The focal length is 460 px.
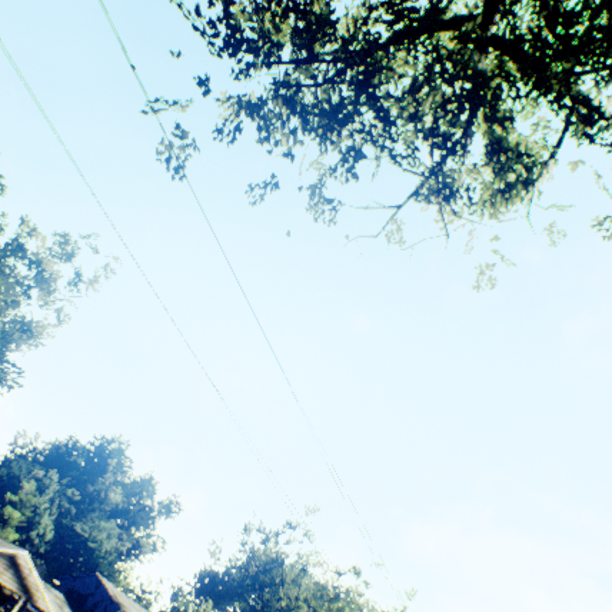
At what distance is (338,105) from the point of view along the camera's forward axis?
453 inches

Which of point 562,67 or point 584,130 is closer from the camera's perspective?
point 562,67

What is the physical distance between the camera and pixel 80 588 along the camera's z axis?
1718 inches

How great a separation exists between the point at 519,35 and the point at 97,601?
5463 centimetres

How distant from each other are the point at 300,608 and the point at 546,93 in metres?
43.5

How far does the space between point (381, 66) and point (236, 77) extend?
5666 mm

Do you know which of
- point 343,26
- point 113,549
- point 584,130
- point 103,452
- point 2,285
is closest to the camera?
point 584,130

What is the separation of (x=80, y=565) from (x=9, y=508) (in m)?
16.0

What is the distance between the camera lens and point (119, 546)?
52702 millimetres

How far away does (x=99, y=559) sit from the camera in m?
52.5

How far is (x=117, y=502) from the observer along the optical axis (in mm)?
60972

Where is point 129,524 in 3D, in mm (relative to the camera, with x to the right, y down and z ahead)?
(-26119, 32183, 60760)

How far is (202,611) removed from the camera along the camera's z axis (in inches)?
2735

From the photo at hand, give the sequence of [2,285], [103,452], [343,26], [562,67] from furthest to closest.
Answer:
[103,452], [2,285], [343,26], [562,67]

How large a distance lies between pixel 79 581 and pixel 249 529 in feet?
67.1

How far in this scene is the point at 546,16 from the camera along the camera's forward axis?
24.8ft

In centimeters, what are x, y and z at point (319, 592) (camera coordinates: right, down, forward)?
(117, 2792, 4146)

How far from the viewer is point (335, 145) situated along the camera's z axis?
11583mm

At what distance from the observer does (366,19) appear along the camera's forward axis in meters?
10.1

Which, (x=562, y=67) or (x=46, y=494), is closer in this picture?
(x=562, y=67)

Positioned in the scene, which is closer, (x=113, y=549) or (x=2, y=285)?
(x=2, y=285)

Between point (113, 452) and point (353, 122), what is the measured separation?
67.2 m

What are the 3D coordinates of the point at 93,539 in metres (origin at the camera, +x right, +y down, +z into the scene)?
(-27.27, 29.97, 52.00)
